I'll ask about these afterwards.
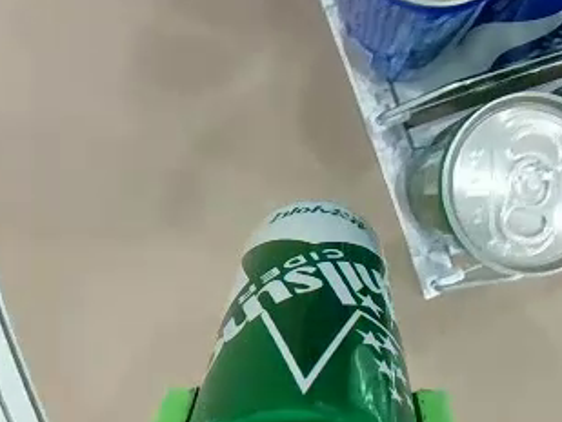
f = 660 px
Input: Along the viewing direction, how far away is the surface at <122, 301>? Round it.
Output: About 33cm.
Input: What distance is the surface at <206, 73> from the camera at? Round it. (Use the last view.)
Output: About 33cm.
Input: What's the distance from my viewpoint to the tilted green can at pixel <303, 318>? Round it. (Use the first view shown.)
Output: About 13cm.
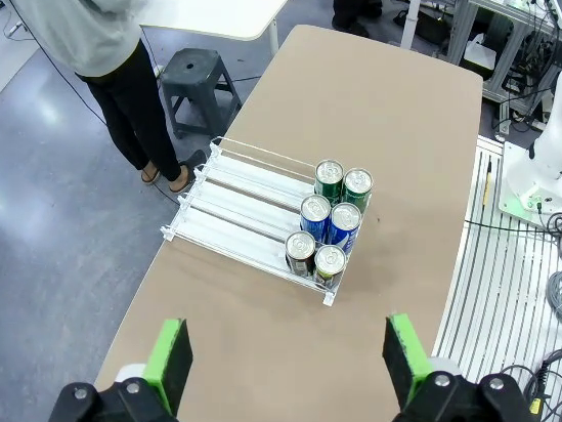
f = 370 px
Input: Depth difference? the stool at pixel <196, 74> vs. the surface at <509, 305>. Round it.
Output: About 85cm.
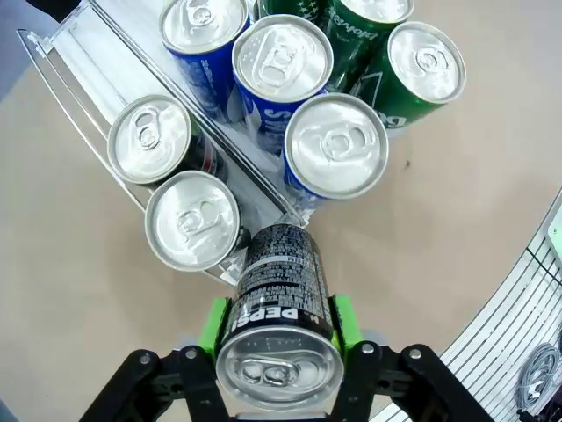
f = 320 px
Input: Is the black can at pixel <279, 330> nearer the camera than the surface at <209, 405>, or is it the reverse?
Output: The surface at <209, 405>.
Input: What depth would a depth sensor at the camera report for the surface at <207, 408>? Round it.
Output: About 8cm.
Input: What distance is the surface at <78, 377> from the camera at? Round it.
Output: About 28cm.
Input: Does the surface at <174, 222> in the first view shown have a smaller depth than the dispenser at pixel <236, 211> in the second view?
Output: Yep.
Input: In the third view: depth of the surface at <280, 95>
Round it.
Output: About 15cm.
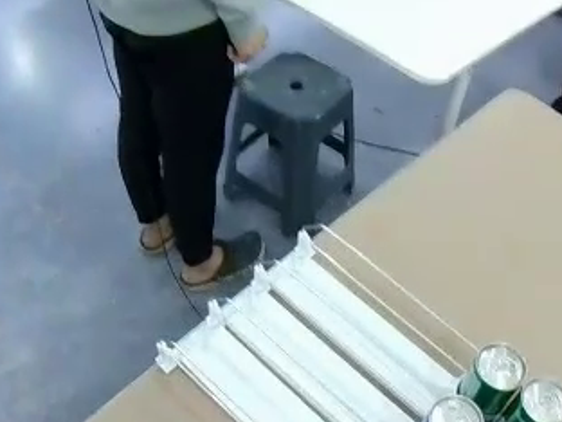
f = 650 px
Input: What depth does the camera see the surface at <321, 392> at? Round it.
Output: About 69cm.
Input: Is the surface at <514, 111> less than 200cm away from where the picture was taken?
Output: Yep.
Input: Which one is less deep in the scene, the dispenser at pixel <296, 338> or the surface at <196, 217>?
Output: The dispenser at pixel <296, 338>.
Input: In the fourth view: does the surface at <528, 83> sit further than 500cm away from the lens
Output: Nope.
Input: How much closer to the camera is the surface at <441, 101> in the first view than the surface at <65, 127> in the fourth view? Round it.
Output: 194cm.
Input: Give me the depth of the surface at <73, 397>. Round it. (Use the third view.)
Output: About 28cm.
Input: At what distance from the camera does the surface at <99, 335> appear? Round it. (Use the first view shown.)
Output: About 34cm.
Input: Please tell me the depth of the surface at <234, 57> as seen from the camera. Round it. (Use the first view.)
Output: About 32cm.
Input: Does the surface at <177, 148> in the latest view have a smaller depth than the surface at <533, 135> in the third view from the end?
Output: Yep.
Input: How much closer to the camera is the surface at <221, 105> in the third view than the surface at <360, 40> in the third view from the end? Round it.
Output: 78cm.
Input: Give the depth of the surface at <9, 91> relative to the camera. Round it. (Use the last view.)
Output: About 238cm.
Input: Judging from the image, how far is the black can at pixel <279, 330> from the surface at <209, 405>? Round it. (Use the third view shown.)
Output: About 4cm.
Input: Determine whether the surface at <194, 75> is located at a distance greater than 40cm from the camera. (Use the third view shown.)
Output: Nope.
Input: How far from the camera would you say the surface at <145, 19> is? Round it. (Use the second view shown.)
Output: About 115cm.
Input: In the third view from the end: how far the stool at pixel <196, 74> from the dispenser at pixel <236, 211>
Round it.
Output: About 111cm.
